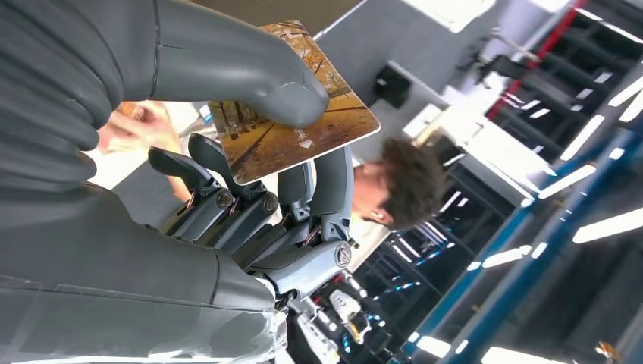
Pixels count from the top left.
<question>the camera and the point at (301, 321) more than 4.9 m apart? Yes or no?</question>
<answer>No.</answer>
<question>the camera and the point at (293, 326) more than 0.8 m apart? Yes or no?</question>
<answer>Yes.</answer>
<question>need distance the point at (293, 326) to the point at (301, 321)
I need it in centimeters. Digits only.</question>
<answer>5.9</answer>
